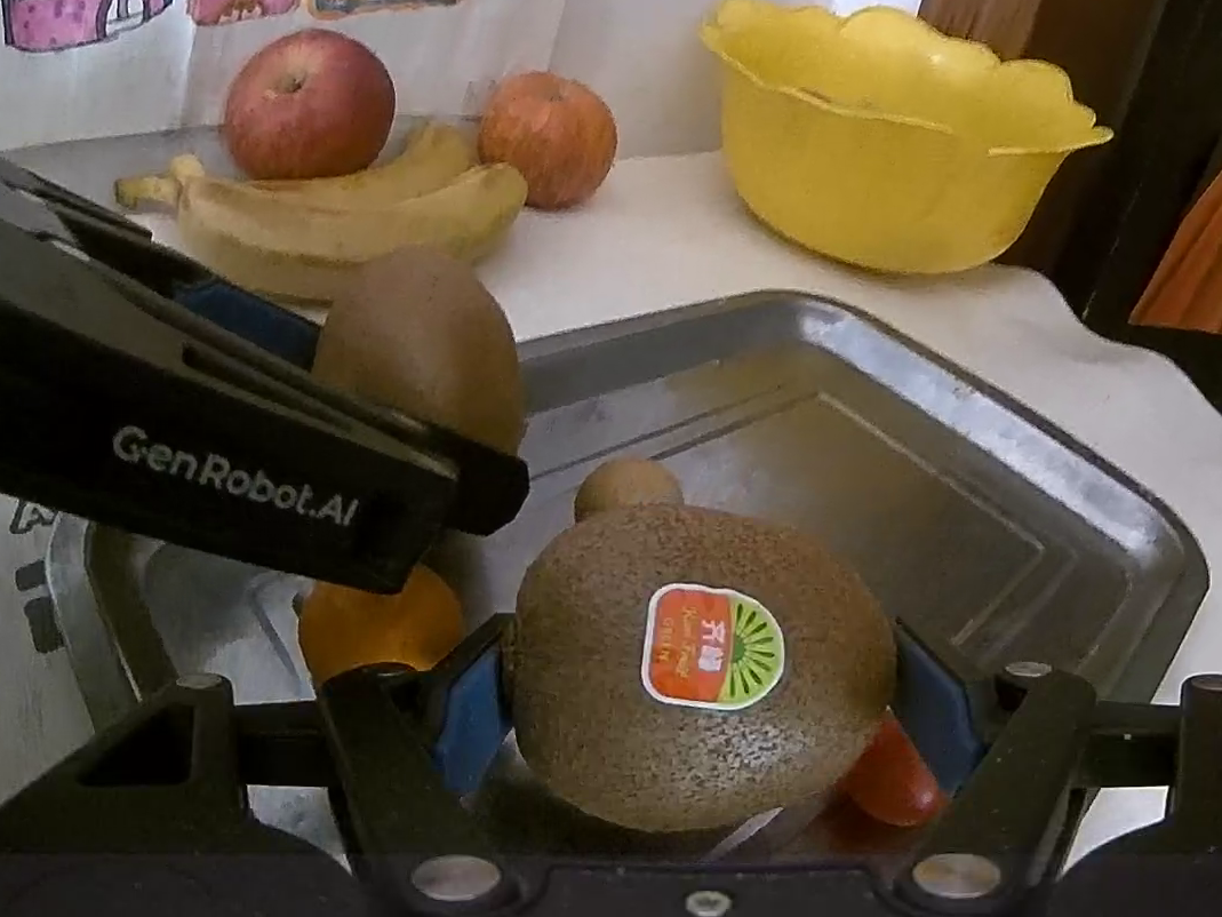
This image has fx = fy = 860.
Destination is the metal tray at x=999, y=537. Moving the kiwi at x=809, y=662 there: closer to the camera or farther from the camera?
farther
To bring the kiwi to the large red apple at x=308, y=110, is the motion to the right or to the left in the image?
left
Going by the image alone, is the metal tray at x=999, y=537 on the right or the left of the large red apple?
right
Toward the large red apple in the image: is the kiwi moved up or down?
up
In the displayed image, does the metal tray at x=999, y=537 lie down or up relative to the large red apple?
down
Is the kiwi at a larger or smaller distance from the camera than the large red apple? Say farther or closer.
closer
At a 0.1 meters opening, is the kiwi too wide for the gripper fingers?
no
